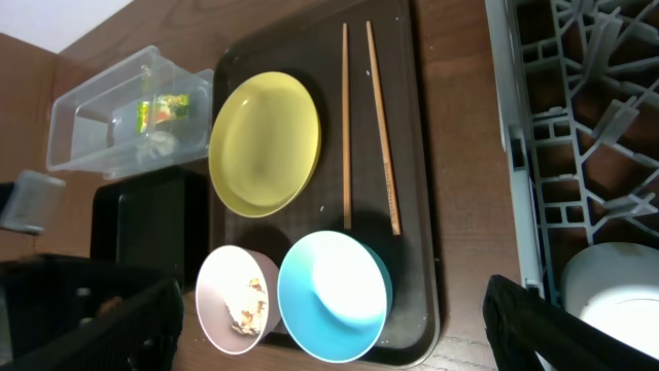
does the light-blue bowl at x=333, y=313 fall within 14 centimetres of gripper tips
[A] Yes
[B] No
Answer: [B] No
